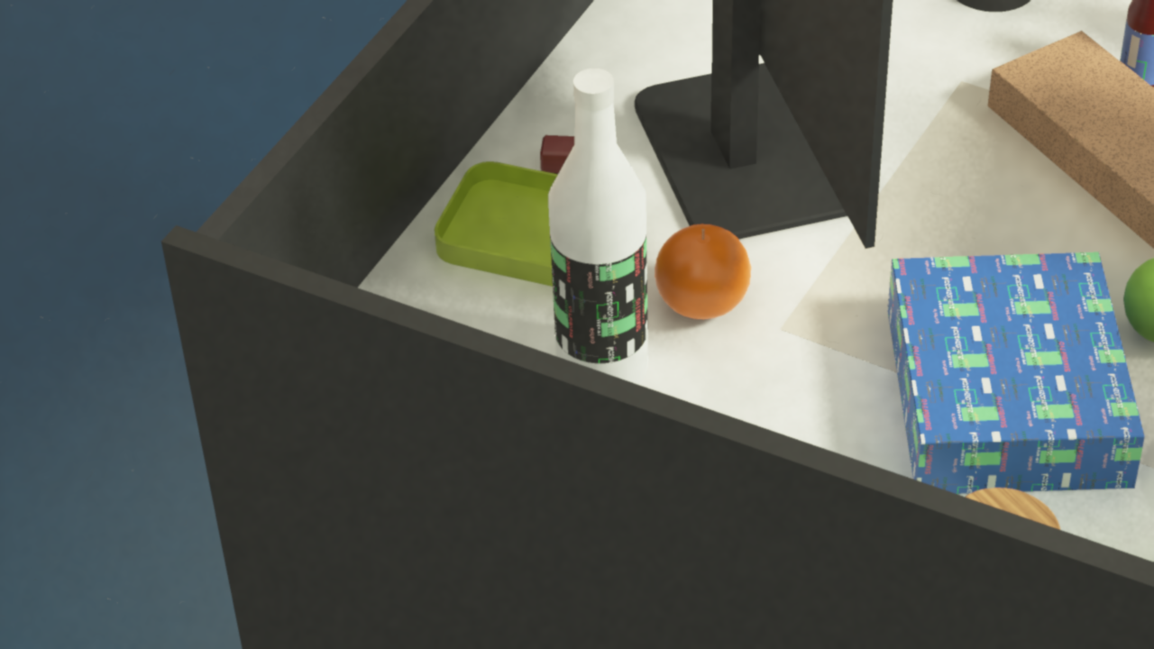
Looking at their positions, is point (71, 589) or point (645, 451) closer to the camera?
point (645, 451)

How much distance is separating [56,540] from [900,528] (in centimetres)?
164.0

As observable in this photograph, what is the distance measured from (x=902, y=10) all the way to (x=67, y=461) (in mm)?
1318

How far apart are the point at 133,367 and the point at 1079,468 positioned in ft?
5.456

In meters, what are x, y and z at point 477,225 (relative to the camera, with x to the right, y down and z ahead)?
(-0.088, -0.087, 2.169)

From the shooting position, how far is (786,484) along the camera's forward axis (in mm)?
1681

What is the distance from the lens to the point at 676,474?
5.679 ft

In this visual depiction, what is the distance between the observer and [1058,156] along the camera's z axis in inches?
86.56

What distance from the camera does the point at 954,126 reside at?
2.251 meters

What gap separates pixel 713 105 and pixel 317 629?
0.582 meters

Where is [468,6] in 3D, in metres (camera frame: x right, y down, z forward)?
(-0.095, -0.277, 2.150)

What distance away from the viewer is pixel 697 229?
205.4 centimetres

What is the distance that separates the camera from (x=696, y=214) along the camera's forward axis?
2.161m

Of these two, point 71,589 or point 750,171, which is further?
point 71,589

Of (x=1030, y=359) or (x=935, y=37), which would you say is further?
(x=935, y=37)

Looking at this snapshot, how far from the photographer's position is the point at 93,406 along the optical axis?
3209 mm

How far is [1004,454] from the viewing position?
1901 mm
